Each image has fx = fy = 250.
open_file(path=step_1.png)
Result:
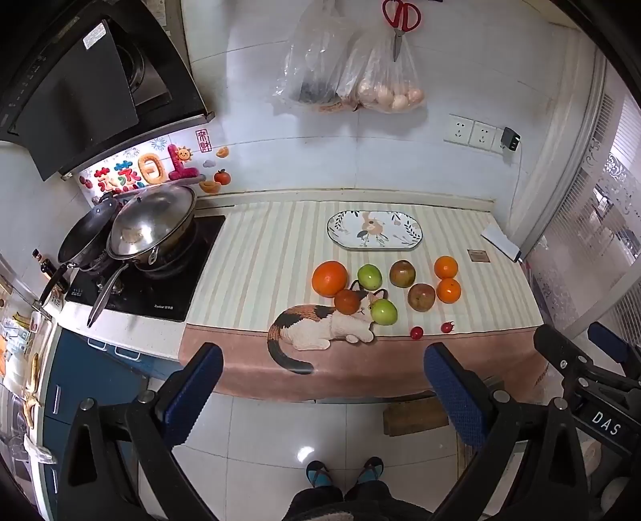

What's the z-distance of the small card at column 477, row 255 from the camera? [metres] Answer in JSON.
{"result_m": 0.653}
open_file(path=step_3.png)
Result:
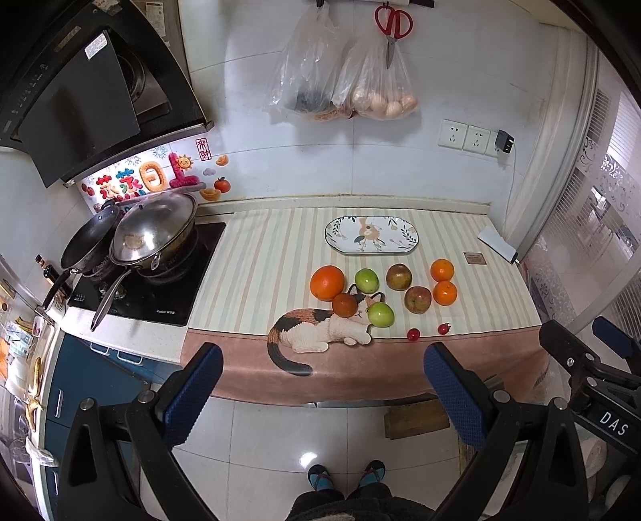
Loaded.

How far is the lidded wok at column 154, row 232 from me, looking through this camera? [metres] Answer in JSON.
{"result_m": 0.532}
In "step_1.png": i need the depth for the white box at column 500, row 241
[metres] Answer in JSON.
{"result_m": 0.672}
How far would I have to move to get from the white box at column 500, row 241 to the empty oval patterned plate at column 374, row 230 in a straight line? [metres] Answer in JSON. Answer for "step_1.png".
{"result_m": 0.453}
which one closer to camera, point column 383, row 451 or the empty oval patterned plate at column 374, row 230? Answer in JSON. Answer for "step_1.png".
{"result": "empty oval patterned plate at column 374, row 230"}
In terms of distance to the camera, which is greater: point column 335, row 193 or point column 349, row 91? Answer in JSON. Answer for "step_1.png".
{"result": "point column 335, row 193"}
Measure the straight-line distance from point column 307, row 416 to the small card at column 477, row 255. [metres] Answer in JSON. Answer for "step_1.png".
{"result_m": 1.040}
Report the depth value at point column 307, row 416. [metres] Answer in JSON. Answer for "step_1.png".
{"result_m": 1.075}
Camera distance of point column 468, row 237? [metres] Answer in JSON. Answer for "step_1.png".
{"result_m": 0.697}
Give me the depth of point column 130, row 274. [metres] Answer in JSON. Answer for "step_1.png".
{"result_m": 0.642}
